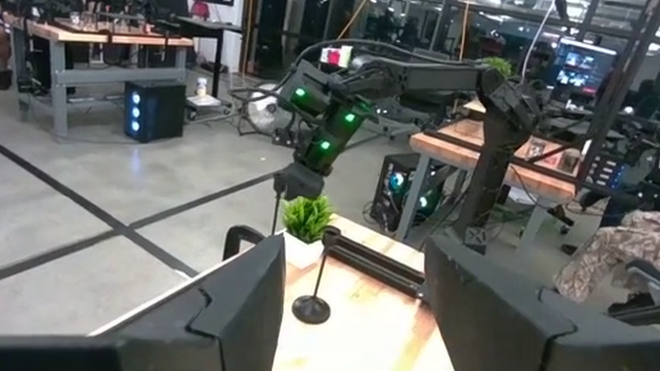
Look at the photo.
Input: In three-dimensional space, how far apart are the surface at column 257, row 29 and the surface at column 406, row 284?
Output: about 5.02 meters
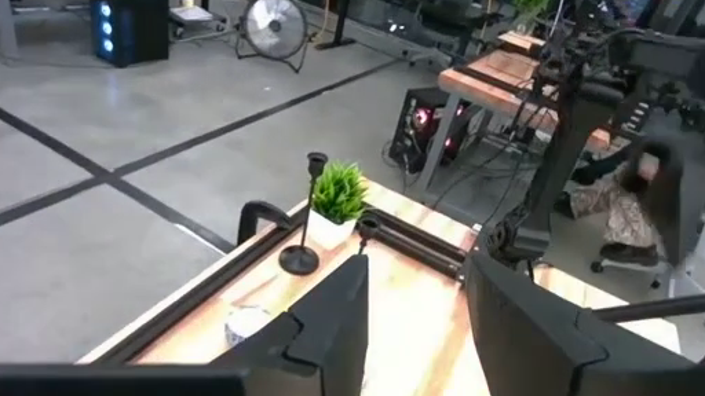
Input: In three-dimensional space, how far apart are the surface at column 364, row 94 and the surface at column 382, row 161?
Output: about 1.23 meters
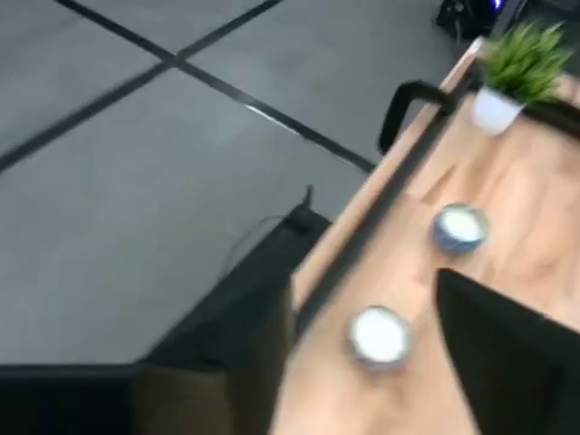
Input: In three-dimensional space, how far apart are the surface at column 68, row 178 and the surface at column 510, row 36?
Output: about 1.59 meters
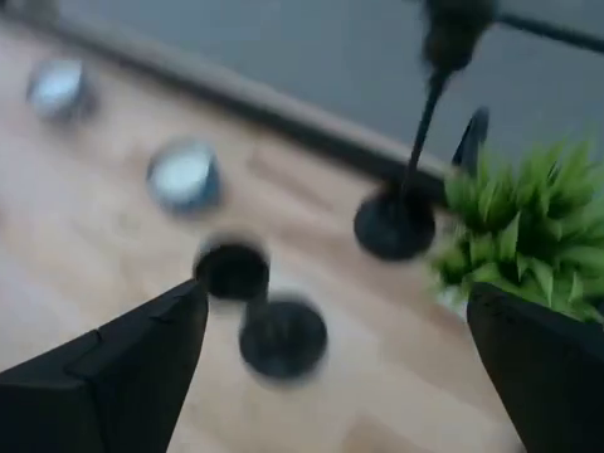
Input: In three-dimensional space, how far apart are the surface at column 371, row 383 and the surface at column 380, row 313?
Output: about 0.05 meters
